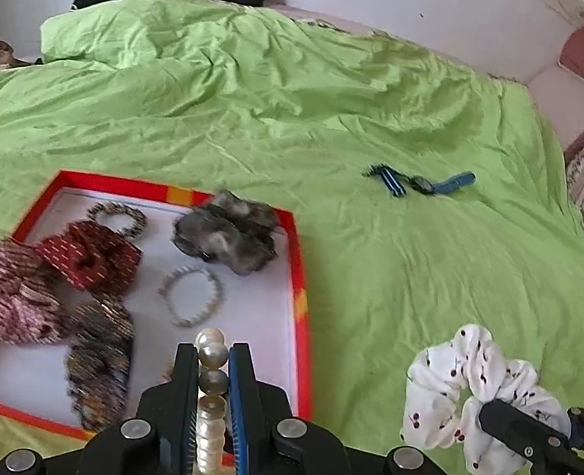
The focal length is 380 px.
Out of the surface at <273, 18> and the surface at <284, 283>, which is closer in?
(a) the surface at <273, 18>
(b) the surface at <284, 283>

b

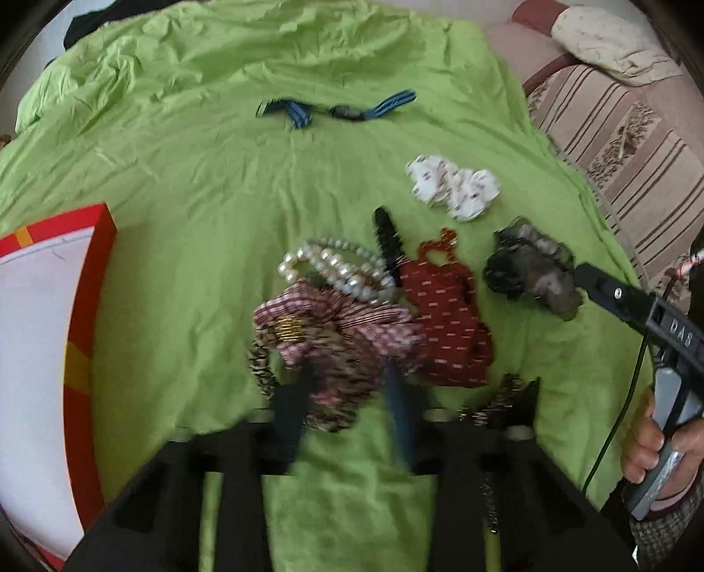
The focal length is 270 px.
Out of the surface at <559, 435> and the surface at <375, 181>, which is closer in?
(a) the surface at <375, 181>
(b) the surface at <559, 435>

b

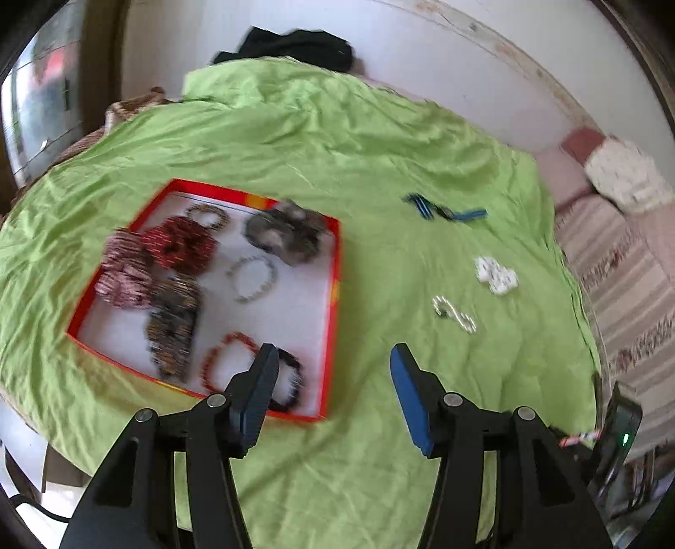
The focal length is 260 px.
Out of the surface at <255, 179> and the surface at <252, 231>, which is closer in?
(a) the surface at <255, 179>
(b) the surface at <252, 231>

b

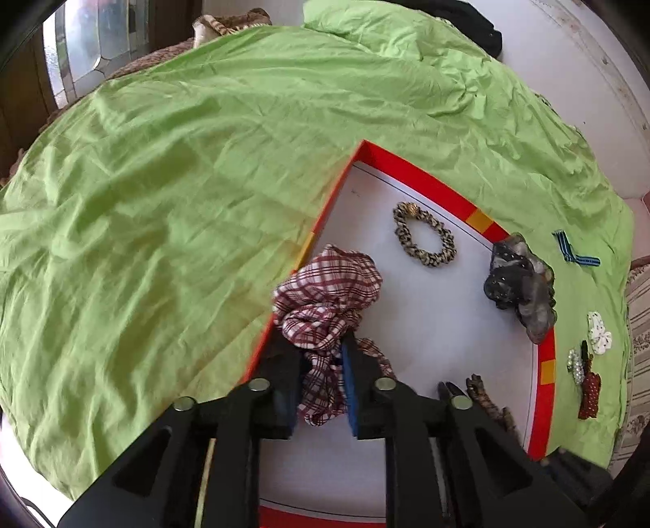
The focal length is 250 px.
Out of the surface at <466, 237> and the surface at <333, 400>, which is closer in?
(a) the surface at <333, 400>
(b) the surface at <466, 237>

a

